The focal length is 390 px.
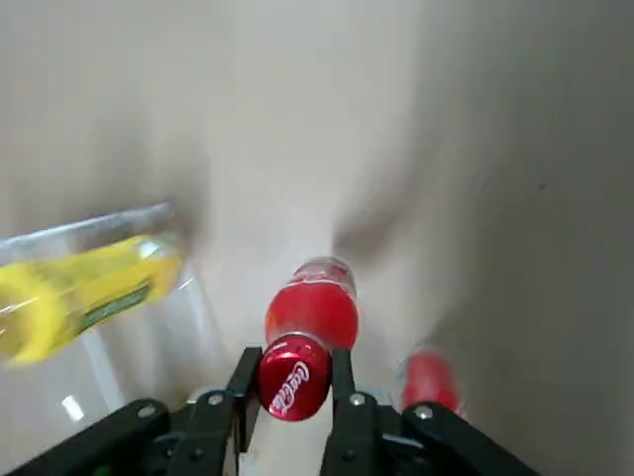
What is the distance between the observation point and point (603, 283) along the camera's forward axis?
35.2 cm

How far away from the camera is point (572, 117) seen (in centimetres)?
33.5

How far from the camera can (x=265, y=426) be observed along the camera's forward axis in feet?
1.45

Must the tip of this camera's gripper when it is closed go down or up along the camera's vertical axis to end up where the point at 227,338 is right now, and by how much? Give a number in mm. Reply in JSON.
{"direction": "down", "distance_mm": 56}

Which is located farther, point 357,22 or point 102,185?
point 102,185

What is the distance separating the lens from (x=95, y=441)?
0.296ft

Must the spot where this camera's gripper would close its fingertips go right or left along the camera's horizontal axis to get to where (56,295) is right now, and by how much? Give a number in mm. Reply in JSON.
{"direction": "left", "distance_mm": 167}

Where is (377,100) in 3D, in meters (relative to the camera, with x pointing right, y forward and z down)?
(0.056, 0.361, -0.135)

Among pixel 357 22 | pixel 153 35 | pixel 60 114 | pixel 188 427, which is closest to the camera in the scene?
pixel 188 427

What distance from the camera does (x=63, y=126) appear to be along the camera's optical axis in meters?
0.42

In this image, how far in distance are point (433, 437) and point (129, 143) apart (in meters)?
0.42

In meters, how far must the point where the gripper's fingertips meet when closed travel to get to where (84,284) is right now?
0.20

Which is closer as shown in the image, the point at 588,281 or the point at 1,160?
the point at 588,281

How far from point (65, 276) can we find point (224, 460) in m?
0.24

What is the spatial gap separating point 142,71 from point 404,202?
0.30 m

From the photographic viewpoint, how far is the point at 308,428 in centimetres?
43.2

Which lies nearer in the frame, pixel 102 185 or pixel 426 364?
pixel 426 364

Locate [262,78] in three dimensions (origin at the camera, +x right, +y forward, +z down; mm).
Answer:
(-56, 376, -162)

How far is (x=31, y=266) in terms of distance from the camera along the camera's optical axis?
0.853ft

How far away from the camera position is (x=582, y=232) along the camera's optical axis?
1.143ft

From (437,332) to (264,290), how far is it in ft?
0.61

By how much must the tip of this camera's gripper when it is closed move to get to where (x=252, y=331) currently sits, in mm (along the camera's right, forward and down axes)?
(-65, 268, 47)

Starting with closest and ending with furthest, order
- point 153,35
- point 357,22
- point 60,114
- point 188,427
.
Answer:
1. point 188,427
2. point 357,22
3. point 153,35
4. point 60,114

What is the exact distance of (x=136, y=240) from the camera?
36.7 cm

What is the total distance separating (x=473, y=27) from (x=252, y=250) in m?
0.29

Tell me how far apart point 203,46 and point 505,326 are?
40.8 cm

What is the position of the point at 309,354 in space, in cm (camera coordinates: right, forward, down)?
(-0.3, 13.4, 3.9)
